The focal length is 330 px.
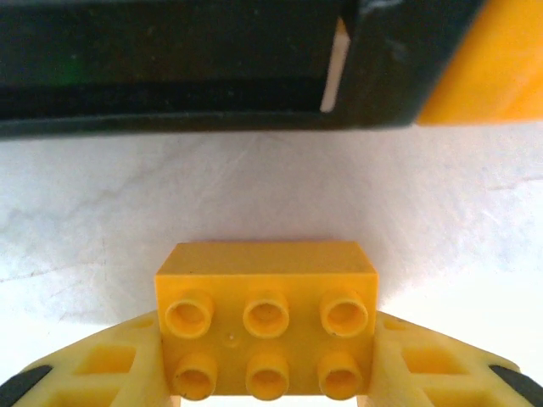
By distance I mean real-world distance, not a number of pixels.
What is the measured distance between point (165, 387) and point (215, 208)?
46 millimetres

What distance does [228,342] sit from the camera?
7.3 centimetres

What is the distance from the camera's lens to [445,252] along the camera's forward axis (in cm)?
9.5

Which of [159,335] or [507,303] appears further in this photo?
[507,303]

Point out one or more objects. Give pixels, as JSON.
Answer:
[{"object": "black bin", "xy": [170, 76]}]

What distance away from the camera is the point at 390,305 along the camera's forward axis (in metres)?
0.099

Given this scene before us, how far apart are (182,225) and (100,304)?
3.5 cm

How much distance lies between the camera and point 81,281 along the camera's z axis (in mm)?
96

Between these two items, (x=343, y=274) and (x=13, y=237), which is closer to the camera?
(x=343, y=274)

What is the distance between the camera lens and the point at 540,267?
9.7 centimetres

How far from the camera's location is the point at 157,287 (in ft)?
0.235

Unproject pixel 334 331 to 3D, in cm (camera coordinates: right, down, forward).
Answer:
(1.4, 2.6, 6.8)

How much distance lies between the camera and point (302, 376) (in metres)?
0.075

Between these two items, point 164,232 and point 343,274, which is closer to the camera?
point 343,274

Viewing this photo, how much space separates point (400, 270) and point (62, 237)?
0.317ft

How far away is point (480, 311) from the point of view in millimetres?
100

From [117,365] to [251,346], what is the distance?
0.090 feet

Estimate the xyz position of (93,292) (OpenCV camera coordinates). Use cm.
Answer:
(-5.0, 2.6, 9.7)
